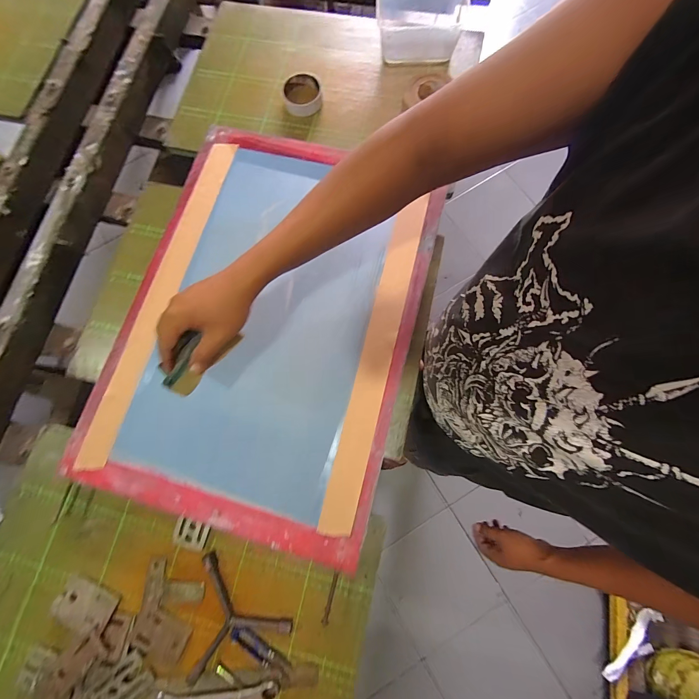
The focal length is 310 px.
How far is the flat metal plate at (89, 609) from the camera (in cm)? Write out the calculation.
Opposite edges: (57, 595), (106, 624)
True size ~ 8.4 cm
Size in the image = sqrt((106 - 57)**2 + (624 - 595)**2) = 57 px
Distance = focal length * true size / size in the image = 310 * 8.4 / 57 = 45.7 cm
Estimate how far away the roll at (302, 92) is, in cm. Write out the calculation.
Opposite edges: (302, 72), (302, 117)
True size ~ 9.1 cm
Size in the image = 117 - 72 = 45 px
Distance = focal length * true size / size in the image = 310 * 9.1 / 45 = 62.7 cm
